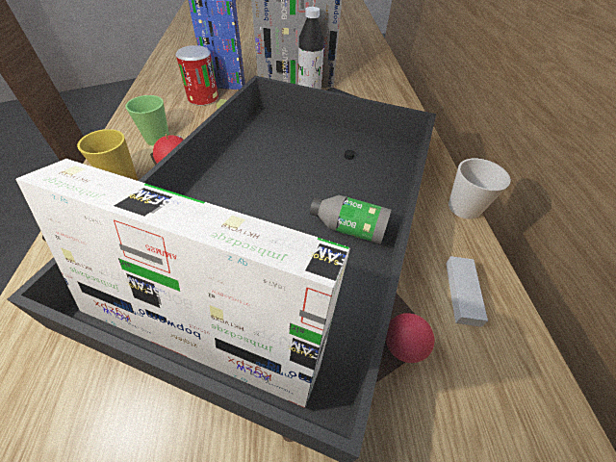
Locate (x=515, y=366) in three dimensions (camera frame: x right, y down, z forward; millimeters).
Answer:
(257, 168, 398)

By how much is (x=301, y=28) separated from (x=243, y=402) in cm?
77.6

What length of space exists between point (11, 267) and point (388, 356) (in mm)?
1604

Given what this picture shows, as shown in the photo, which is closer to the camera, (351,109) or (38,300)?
(38,300)

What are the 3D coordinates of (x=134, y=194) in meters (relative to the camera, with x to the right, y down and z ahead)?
(-0.161, -0.033, 0.298)

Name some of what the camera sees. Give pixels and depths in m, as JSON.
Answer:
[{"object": "bottle", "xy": [352, 217], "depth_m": 0.481}, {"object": "can", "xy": [197, 75], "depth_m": 0.714}, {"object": "cup", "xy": [148, 120], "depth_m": 0.614}]

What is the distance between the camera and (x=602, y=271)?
513 mm

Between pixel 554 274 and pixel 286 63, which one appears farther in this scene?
pixel 286 63

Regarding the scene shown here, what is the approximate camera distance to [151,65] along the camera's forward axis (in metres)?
0.902

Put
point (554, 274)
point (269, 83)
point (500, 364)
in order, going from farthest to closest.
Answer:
point (269, 83)
point (554, 274)
point (500, 364)

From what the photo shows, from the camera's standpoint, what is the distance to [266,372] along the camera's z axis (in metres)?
0.335

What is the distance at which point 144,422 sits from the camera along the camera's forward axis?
0.347m

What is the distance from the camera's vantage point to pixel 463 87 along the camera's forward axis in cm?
89.8

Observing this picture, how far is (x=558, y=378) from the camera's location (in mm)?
390

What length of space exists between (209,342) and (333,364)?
0.494ft

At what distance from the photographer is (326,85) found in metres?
0.848

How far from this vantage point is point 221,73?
0.801 m

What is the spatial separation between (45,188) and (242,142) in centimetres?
42.4
